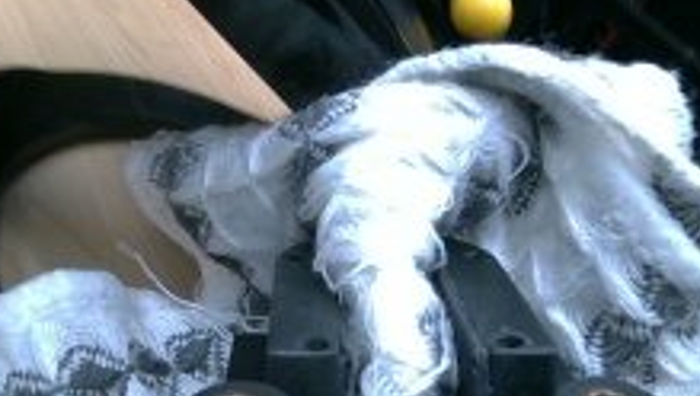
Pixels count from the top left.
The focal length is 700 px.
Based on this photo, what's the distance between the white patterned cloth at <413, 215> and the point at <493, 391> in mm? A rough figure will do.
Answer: 28 mm
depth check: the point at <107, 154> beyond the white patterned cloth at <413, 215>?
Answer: Yes
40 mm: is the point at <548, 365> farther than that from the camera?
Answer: Yes
